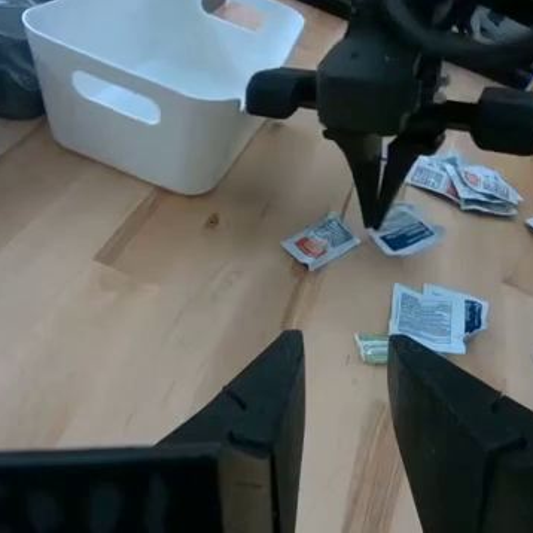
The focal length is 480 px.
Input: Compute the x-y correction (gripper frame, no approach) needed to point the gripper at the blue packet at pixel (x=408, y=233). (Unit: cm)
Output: right 7.1 centimeters and down 5.1 centimeters
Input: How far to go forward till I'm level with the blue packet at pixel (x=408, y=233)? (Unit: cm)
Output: about 28.6 centimeters
